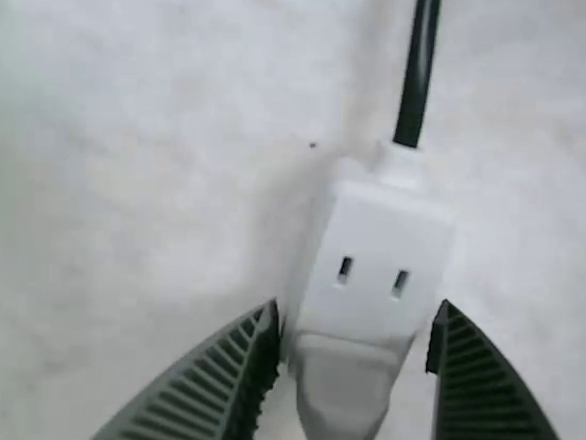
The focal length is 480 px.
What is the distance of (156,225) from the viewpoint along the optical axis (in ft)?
0.44

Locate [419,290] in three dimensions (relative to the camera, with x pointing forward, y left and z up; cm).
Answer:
(10.3, -2.8, -1.5)

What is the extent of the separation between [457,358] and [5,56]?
129mm

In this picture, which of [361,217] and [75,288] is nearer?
[361,217]

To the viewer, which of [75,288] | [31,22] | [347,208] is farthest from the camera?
[75,288]

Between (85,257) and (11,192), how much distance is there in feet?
0.08

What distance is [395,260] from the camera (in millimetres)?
102

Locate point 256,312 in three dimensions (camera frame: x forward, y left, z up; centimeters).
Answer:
(12.0, 0.9, -2.3)

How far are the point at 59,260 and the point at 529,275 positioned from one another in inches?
5.16

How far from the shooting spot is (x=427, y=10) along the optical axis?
0.343 ft

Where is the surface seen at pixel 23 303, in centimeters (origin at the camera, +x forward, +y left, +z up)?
(14.3, 7.9, -2.4)

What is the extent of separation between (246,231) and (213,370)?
4.2 cm

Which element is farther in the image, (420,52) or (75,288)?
(75,288)

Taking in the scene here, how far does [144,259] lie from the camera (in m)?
0.14

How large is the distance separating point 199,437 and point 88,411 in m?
0.09

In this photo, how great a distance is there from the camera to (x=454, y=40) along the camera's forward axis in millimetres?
115

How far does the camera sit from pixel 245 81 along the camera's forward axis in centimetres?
12.0

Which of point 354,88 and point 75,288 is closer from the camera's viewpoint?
point 354,88

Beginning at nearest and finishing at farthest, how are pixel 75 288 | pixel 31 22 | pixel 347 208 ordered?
pixel 347 208, pixel 31 22, pixel 75 288

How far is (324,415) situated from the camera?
0.10 metres

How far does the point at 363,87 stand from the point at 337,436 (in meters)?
0.08

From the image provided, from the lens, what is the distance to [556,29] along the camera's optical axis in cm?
11.2

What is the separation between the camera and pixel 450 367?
0.10 meters
